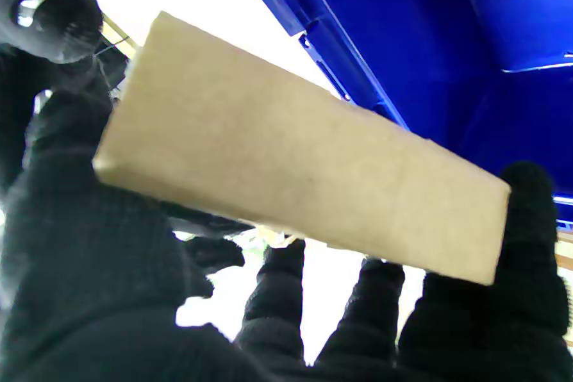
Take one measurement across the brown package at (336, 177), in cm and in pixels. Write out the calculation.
True size ≈ 10.5 cm
Edge pixels: (124, 93), (500, 243)
Size in pixels = √((500 - 124)² + (243 - 93)²) = 405 px
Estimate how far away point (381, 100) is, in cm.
24.3
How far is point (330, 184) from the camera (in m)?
0.08
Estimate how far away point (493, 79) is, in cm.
32.2
